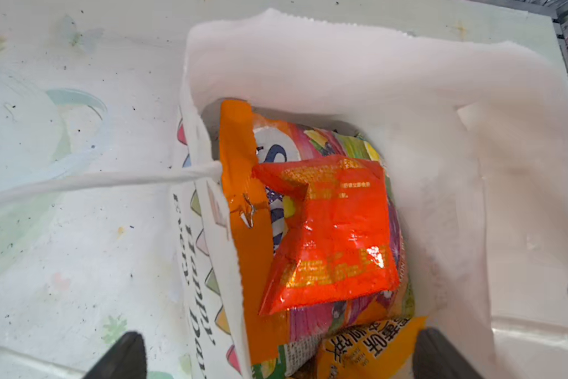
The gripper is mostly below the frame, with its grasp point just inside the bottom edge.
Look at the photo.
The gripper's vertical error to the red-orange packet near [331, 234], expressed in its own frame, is 40 mm down.
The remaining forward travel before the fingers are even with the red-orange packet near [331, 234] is 92 mm.
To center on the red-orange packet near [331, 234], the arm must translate right.
